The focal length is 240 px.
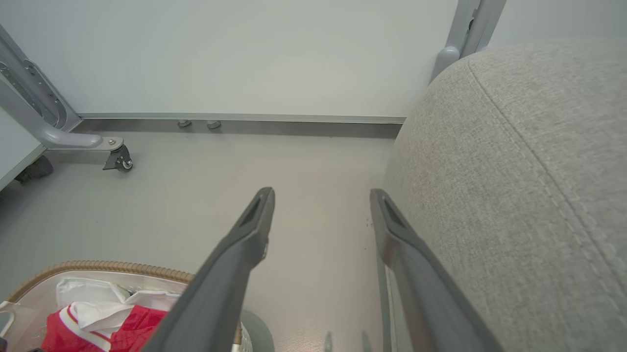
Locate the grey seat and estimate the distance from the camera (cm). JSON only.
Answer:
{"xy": [514, 170], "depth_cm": 13.0}

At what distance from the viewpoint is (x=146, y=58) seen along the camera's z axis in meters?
0.520

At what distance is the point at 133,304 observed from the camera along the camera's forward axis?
1.003ft

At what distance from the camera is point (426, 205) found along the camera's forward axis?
0.607ft

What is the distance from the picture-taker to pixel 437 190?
175 millimetres

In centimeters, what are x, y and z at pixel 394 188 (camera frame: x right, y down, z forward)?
(9.4, 1.4, 27.4)

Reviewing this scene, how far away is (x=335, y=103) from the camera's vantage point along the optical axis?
1.820 feet

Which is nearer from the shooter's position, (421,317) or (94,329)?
(421,317)

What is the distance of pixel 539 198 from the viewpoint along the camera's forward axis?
0.374ft

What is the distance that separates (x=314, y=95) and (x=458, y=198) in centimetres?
44.7

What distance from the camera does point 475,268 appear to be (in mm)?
128

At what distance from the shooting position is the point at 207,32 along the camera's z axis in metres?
0.468

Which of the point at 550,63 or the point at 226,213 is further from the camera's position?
the point at 226,213

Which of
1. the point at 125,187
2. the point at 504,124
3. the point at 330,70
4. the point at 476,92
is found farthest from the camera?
the point at 125,187

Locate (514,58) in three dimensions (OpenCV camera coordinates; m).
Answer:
(0.159, -0.092, 0.181)

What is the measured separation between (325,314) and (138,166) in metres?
0.580

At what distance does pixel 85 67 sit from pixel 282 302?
0.693 metres

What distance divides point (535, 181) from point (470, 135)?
5.5cm

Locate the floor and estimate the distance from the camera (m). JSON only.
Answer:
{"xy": [294, 162], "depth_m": 0.591}
